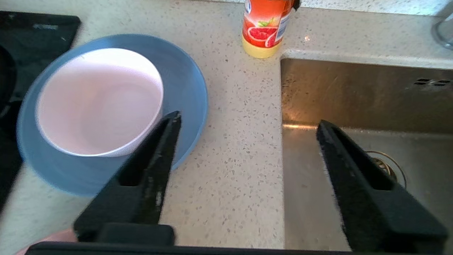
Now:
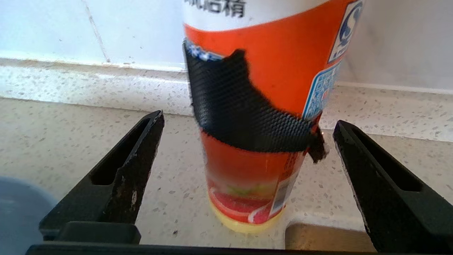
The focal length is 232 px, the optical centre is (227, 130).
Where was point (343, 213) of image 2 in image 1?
[309, 49]
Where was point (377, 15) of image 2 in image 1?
out of view
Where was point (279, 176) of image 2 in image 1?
[281, 13]
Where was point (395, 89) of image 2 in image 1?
out of view
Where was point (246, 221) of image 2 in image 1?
[263, 46]
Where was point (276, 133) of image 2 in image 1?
out of view
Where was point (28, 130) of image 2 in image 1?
[117, 15]
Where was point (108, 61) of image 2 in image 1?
out of view
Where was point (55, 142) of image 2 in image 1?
[139, 21]
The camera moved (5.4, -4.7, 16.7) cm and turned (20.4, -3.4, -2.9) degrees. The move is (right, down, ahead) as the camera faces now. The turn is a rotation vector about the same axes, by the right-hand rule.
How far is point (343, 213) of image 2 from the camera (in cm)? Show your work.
Match in image 1: (309, 49)
Lens distortion: small
Corrected for the turn = (309, 49) rotated by (-20.4, 3.4, 2.9) degrees = (322, 138)
Disparity in y = 138 - 213 = -75 px
Pixels from centre = 138 - 130 = 8 px
Depth = (focal length * move down - pixels from centre * move ahead) / disparity = (232 * (-4.7) - 8 * 16.7) / (-75) = (-1090.4 - 133.6) / (-75) = -1224 / (-75) = 16.3 cm
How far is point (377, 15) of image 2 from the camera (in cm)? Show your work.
Match in image 1: out of view, so can't triangulate
Depth by eye ~ 15.2 cm
